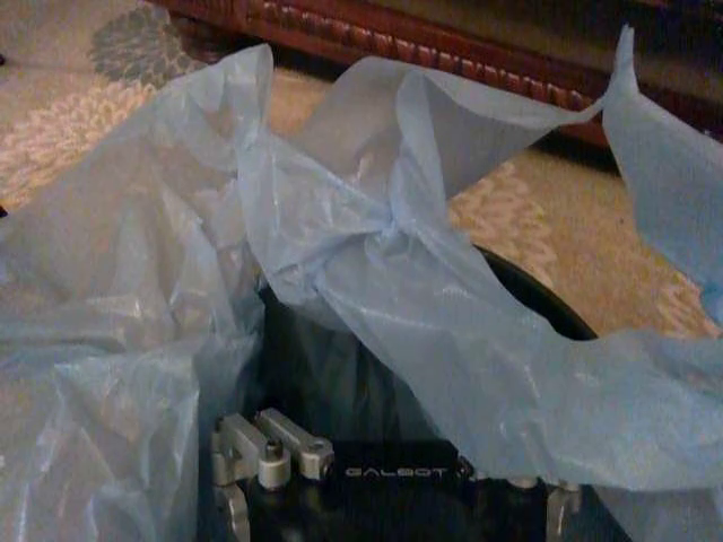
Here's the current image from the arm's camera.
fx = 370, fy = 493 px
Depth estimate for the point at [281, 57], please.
83.3 centimetres
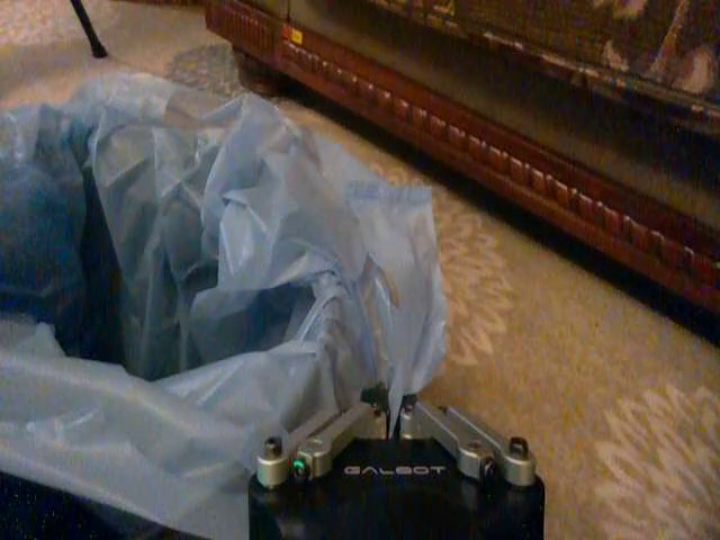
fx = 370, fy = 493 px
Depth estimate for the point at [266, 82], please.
95.3 centimetres
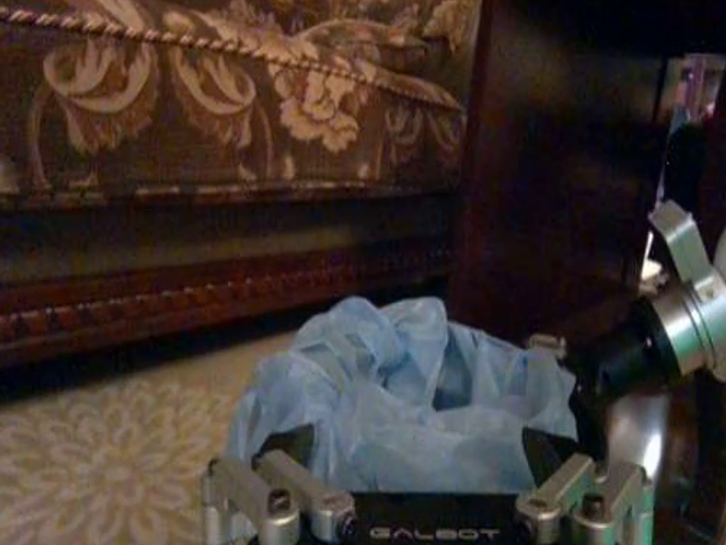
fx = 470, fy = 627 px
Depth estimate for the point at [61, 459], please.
65.6 centimetres
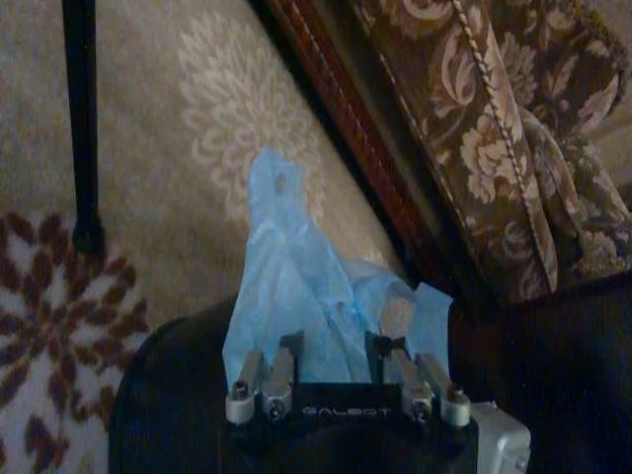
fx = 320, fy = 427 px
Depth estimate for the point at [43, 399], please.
33.6 centimetres
